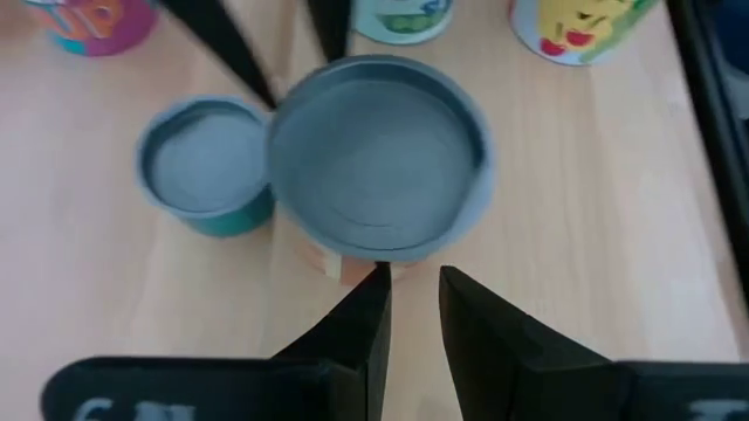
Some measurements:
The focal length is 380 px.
can u tell if the shorter teal can at column 201, row 168 is left or right of gripper
left
Looking at this frame, how far are the fingertips from the pink can at column 95, row 27 (mm)?
227
Does the robot need to move its hand up or down, as its camera sees things, to point at the shorter teal can at column 201, row 168?
up
I need the approach-axis distance from the fingertips to the shorter teal can at column 201, row 168. I need it in mm.
81
